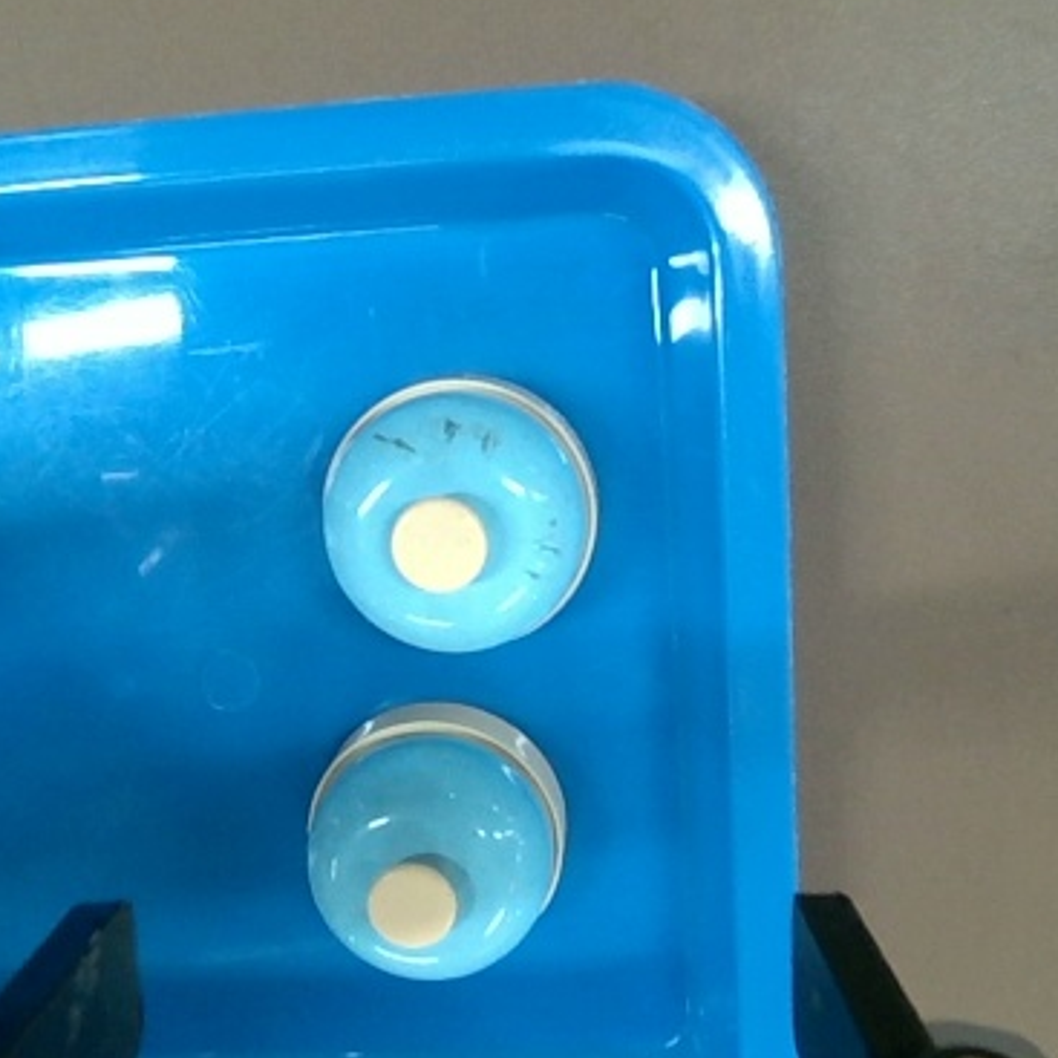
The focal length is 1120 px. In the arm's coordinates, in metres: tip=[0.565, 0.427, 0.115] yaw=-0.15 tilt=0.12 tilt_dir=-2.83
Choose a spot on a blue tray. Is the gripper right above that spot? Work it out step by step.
Blue tray: at (53, 376)
Where the gripper would land: (537, 674)
Offset right in the picture ~ -0.117 m
Offset up in the picture ~ 0.074 m
Picture right, in the arm's axes = (cos(yaw), sin(yaw)) = (cos(-0.15), sin(-0.15)) = (0.989, -0.149)
Picture up, in the arm's axes = (-sin(yaw), cos(yaw)) = (0.149, 0.989)
Move = offset right * picture right + offset up * picture up = -0.117 * (0.989, -0.149) + 0.074 * (0.149, 0.989) = (-0.105, 0.091) m
Target = tip + move = (0.565, 0.427) + (-0.105, 0.091) = (0.460, 0.518) m
Length of the move = sqrt((-0.105)**2 + 0.091**2) = 0.139 m
Lined up (within 0.02 m)? 0.139 >= 0.02, so no
